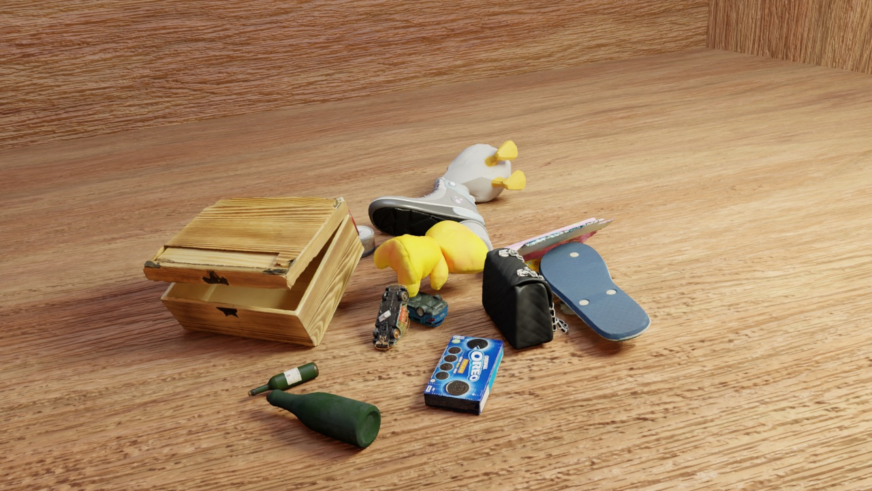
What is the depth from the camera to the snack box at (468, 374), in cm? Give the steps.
Edges: (476, 337), (450, 409)
Actual span across the line of sight ≈ 11.1 cm
Apparent span = sqrt((476 - 450)^2 + (409 - 337)^2) = 77 px
Focal length ≈ 630 px
Distance = focal length * actual span / apparent span = 630 * 11.1 / 77 = 90.8 cm
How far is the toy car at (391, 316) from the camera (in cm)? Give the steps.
Edges: (401, 284), (386, 349)
Actual span across the line of sight ≈ 10.9 cm
Apparent span = sqrt((401 - 386)^2 + (349 - 284)^2) = 67 px
Distance = focal length * actual span / apparent span = 630 * 10.9 / 67 = 102.5 cm
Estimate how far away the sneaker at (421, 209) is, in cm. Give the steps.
Edges: (368, 216), (475, 200)
Actual span across the line of sight ≈ 22.4 cm
Apparent span = sqrt((475 - 368)^2 + (216 - 200)^2) = 108 px
Distance = focal length * actual span / apparent span = 630 * 22.4 / 108 = 130.7 cm
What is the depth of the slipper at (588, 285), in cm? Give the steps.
Edges: (555, 247), (629, 339)
Actual span across the line of sight ≈ 19.6 cm
Apparent span = sqrt((629 - 555)^2 + (339 - 247)^2) = 118 px
Distance = focal length * actual span / apparent span = 630 * 19.6 / 118 = 104.6 cm
